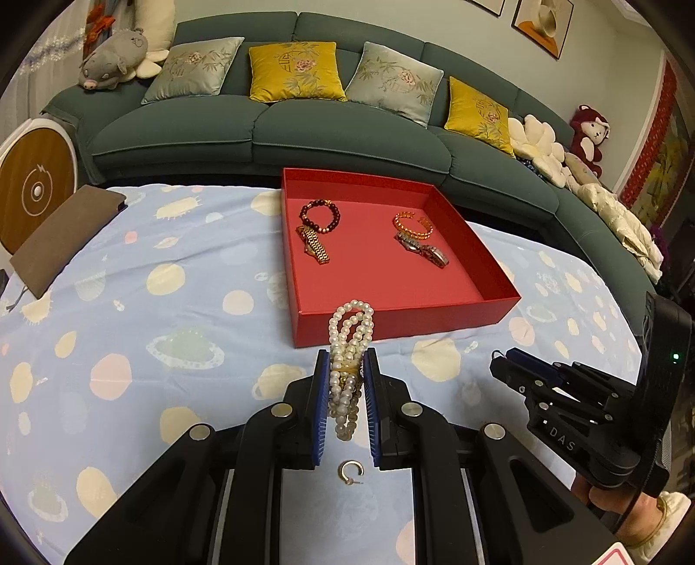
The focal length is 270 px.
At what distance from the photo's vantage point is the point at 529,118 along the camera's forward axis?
3.731 feet

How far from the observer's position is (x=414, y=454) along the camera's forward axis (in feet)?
0.206

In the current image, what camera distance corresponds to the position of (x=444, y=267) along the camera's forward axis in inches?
13.13

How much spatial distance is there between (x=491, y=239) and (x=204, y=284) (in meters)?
0.442

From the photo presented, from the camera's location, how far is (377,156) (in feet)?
2.615

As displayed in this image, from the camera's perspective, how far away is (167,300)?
0.697 feet

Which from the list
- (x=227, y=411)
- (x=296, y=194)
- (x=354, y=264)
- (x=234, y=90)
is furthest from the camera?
(x=234, y=90)

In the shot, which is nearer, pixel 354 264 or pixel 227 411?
pixel 227 411

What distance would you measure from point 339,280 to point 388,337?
0.081 m

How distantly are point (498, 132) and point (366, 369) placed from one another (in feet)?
4.847

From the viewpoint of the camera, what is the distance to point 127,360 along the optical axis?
0.538 feet

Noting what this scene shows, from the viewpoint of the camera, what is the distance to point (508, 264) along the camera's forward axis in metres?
0.386

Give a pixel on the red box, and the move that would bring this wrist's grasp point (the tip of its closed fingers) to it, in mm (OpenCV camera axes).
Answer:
(391, 321), offset (34, -11, 86)

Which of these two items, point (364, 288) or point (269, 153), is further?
point (269, 153)

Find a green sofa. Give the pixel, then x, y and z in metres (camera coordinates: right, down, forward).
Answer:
(269, 134), at (-0.248, -0.493, 0.718)

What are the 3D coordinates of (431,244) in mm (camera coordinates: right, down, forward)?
(115, -67, 362)

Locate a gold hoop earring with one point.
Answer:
[349,472]

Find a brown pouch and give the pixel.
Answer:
(65, 234)

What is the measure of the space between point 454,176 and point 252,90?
2.927 feet

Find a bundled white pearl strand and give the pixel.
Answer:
(352, 321)

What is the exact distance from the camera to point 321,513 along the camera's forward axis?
0.442 feet

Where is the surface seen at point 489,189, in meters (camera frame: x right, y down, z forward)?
(0.554, -0.404, 0.902)
